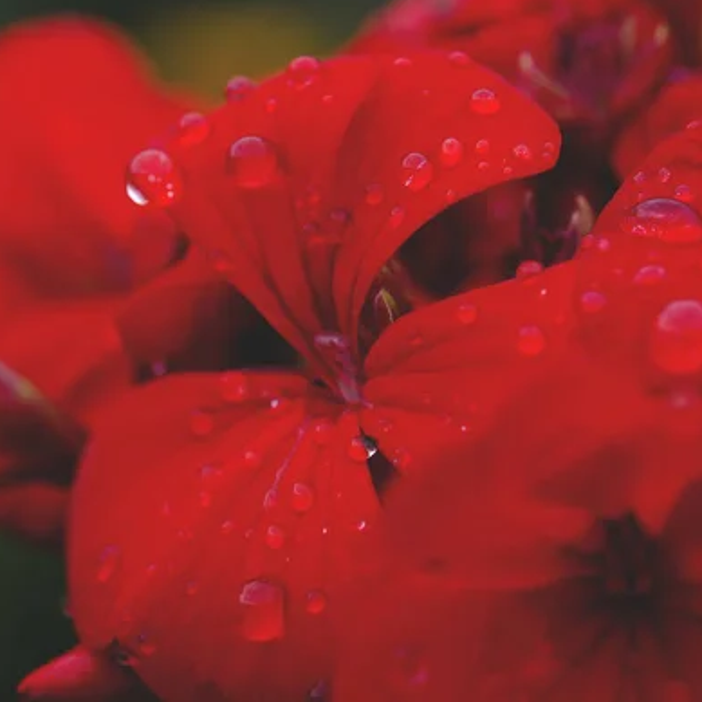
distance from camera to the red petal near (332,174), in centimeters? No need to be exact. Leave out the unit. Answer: 9
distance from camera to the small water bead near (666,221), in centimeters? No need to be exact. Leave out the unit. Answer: 8
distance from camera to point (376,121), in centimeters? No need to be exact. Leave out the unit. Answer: 9
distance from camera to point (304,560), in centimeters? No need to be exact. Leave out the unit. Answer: 8
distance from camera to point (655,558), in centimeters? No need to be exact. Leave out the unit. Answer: 9
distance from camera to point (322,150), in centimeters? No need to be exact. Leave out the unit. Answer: 9
